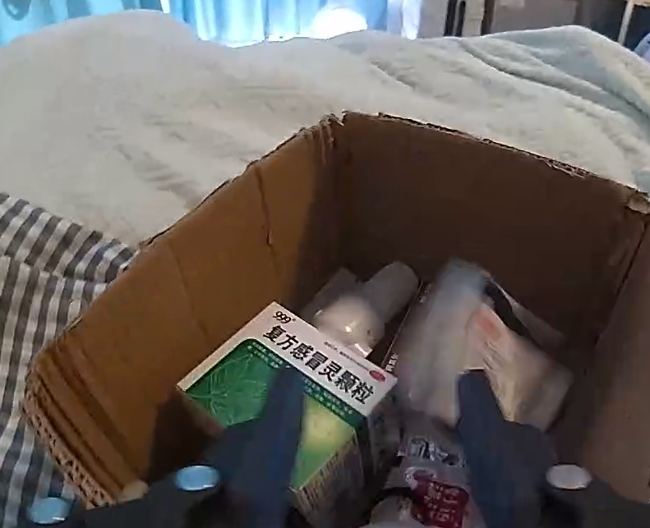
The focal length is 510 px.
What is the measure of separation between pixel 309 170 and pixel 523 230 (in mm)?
140

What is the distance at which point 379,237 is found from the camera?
0.372m

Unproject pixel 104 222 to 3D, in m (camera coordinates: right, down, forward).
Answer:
(-0.193, -0.034, 0.411)

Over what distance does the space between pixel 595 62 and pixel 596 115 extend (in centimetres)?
12.2

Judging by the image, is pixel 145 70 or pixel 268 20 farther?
pixel 268 20

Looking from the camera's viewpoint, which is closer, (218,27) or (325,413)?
(325,413)

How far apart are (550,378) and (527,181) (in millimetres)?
124

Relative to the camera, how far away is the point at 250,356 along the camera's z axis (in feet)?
0.835

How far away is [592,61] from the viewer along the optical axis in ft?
2.109

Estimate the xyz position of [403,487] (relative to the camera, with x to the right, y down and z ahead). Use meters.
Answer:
(0.038, 0.117, 0.244)

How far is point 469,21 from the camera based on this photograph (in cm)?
190.7

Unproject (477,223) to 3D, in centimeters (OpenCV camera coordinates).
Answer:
(9.8, -2.6, 31.7)

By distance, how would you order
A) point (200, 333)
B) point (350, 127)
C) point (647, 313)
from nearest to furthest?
point (647, 313)
point (200, 333)
point (350, 127)

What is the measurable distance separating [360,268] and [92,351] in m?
0.234

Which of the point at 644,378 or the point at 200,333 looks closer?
the point at 644,378

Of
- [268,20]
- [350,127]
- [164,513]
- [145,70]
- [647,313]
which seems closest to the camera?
[164,513]

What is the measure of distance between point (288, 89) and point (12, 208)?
1.176ft

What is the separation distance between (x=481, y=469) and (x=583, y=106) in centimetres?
66.2

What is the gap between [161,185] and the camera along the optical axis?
0.469m

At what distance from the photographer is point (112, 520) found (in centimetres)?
7.1

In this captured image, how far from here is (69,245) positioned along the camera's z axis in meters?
0.378

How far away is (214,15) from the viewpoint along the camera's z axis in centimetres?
234.1

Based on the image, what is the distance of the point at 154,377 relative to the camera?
0.242m
